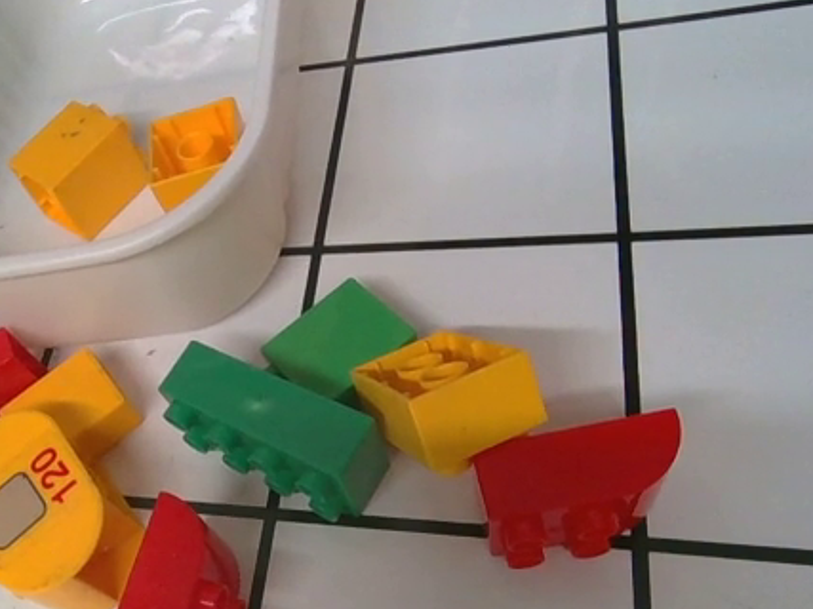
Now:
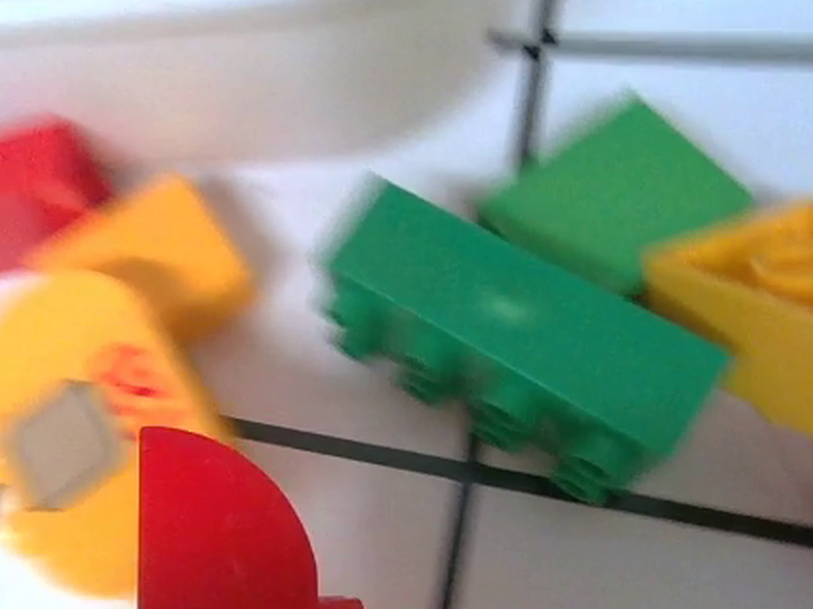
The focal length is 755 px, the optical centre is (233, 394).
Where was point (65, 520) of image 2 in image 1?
[12, 551]
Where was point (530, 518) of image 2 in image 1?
[306, 538]
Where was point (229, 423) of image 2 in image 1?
[120, 497]
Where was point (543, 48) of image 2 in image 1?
[321, 254]
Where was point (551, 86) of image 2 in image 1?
[319, 275]
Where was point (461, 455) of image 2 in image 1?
[266, 504]
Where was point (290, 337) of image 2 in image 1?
[165, 443]
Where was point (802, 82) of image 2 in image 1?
[463, 262]
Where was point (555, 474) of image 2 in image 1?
[313, 507]
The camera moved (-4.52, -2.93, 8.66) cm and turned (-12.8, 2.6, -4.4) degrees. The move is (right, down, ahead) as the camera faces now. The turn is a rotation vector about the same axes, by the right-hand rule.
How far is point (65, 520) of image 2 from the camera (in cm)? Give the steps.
Match in image 1: (12, 551)
Lens distortion: small
Without the rotation = (12, 551) rotated by (12.8, -2.6, 4.4) degrees = (-26, 363)
Parallax in y = 363 − 520 = -157 px
Pixels from centre = 363 − 394 = -31 px
Depth = (focal length × move down − pixels from centre × move ahead) ÷ parallax = (755 × (-2.93) − (-31) × 8.66) ÷ (-157) = (-2212.15 − (-268.46)) ÷ (-157) = -1943.69 ÷ (-157) = 12.4 cm
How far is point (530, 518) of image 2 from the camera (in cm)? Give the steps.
Match in image 1: (306, 538)
Lens distortion: small
Without the rotation = (306, 538) rotated by (12.8, -2.6, 4.4) degrees = (266, 371)
Parallax in x = 266 − 530 = -264 px
Pixels from centre = 266 − 233 = 33 px
Depth = (focal length × move right − pixels from centre × move ahead) ÷ parallax = (755 × (-4.52) − 33 × 8.66) ÷ (-264) = (-3412.6 − 285.78) ÷ (-264) = -3698.38 ÷ (-264) = 14.0 cm
